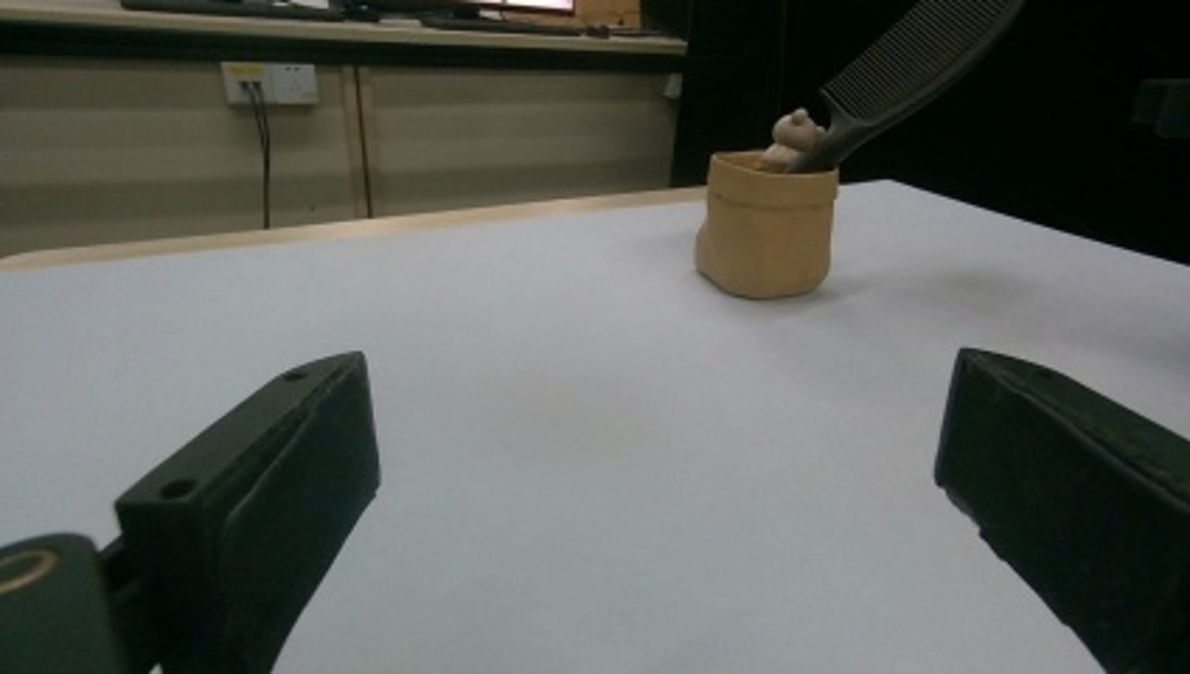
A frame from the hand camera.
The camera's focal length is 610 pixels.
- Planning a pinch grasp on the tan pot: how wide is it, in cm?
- Somewhere near 7 cm.
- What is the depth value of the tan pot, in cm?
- Roughly 35 cm from the viewpoint.
